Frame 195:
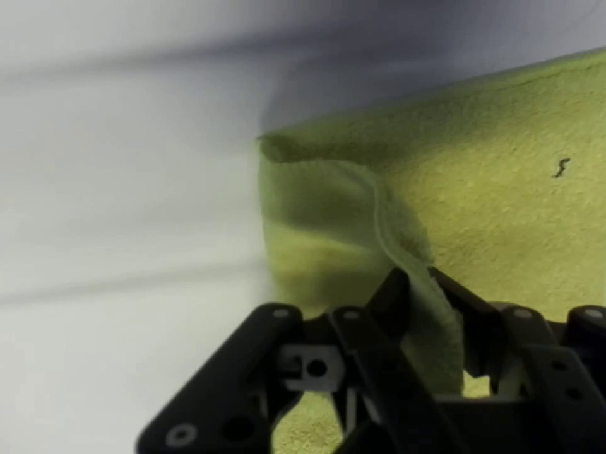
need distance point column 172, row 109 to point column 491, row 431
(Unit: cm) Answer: 15.5 centimetres
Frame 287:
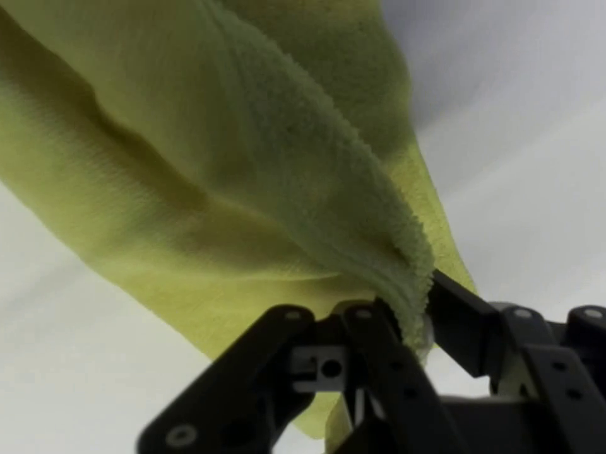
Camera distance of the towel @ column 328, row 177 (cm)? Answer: 14.8 centimetres
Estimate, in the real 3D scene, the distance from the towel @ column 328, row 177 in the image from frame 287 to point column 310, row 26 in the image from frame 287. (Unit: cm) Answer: 5.9 centimetres
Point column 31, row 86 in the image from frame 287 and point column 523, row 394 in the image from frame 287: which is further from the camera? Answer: point column 31, row 86 in the image from frame 287
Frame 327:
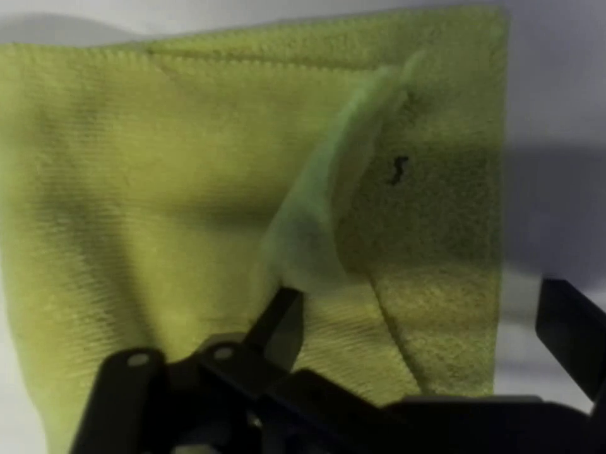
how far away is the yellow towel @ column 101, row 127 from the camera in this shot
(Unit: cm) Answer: 14.2 centimetres
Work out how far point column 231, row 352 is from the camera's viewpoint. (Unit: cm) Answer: 11.1 centimetres
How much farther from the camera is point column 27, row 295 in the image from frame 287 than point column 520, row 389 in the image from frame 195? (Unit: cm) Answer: 10.8 centimetres
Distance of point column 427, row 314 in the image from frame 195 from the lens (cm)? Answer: 14.4 centimetres
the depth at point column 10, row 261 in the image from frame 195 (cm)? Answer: 20.6 centimetres
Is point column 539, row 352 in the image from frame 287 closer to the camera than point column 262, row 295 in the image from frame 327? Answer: yes
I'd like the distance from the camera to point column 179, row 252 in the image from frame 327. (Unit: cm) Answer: 15.1 centimetres
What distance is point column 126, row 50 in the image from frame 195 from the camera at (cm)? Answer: 17.2 centimetres
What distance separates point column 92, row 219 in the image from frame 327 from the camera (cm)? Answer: 14.8 centimetres
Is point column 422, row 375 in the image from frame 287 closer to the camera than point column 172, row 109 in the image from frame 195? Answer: yes
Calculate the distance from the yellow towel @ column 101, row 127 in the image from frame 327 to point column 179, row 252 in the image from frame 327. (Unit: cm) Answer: 4.4 centimetres
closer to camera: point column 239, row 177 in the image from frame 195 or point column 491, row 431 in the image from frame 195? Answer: point column 491, row 431 in the image from frame 195
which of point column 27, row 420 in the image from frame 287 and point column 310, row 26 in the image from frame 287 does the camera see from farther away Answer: point column 27, row 420 in the image from frame 287
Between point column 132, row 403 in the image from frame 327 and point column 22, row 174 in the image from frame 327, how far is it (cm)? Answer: 8.6 centimetres
